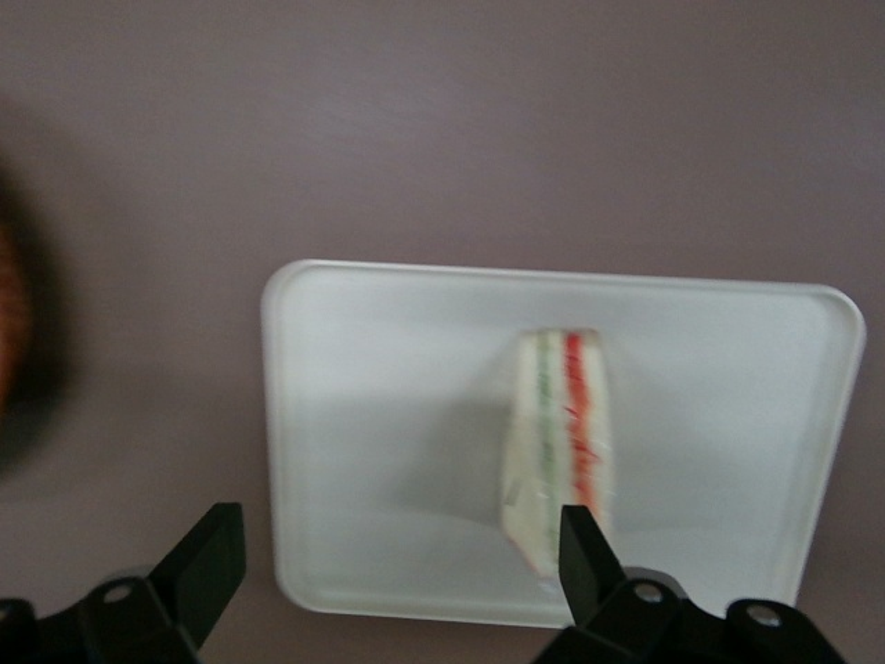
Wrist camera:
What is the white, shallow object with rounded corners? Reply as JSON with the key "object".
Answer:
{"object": "tray"}
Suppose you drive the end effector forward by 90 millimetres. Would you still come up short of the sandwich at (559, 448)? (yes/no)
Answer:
yes
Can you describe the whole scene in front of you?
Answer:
I'm looking down at a plain greyish-brown surface with a white rectangular tray on it, and a pale wedge with red and green stripes sits in the tray. Two black gripper fingers reach in from the bottom of the view. At the left edge, part of a dark round shape with something orange-brown inside is just visible.
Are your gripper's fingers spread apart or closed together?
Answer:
Spread apart
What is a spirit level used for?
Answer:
A spirit level is used to check whether a surface is perfectly horizontal or vertical.
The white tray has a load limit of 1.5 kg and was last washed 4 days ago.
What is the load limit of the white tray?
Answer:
1.5 kg
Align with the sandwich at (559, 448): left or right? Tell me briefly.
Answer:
Right, that's it.
